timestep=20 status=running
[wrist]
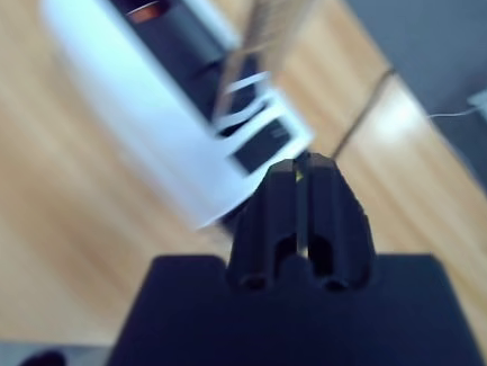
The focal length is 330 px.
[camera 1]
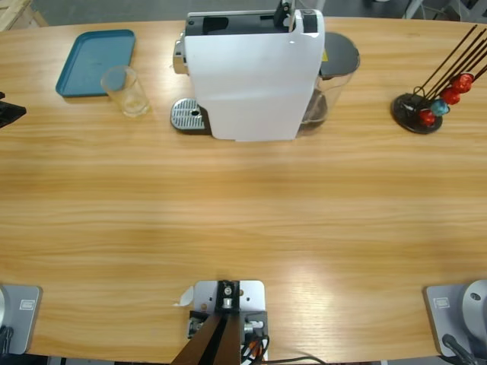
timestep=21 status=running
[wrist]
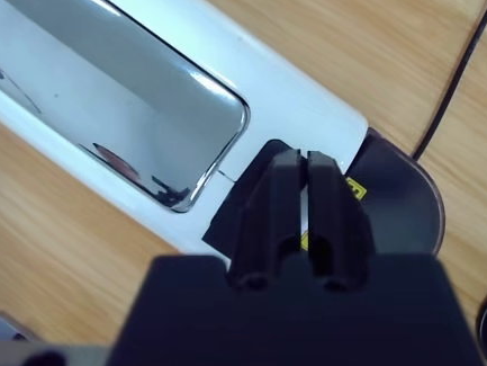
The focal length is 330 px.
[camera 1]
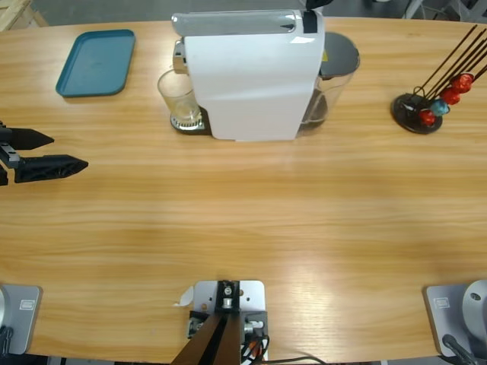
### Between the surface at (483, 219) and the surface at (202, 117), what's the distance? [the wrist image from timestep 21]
31.7 centimetres

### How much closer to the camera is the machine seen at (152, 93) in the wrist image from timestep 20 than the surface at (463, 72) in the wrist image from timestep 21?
5.9 centimetres

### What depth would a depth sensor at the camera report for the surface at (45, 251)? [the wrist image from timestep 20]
39.0 centimetres

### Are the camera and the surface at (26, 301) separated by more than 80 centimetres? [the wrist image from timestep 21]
no

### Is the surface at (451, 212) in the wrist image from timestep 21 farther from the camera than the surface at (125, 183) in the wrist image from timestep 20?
no

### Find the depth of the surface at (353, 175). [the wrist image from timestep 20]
49.6 centimetres

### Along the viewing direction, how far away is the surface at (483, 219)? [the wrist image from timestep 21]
30.6 centimetres

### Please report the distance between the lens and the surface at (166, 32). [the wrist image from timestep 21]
13.1 centimetres

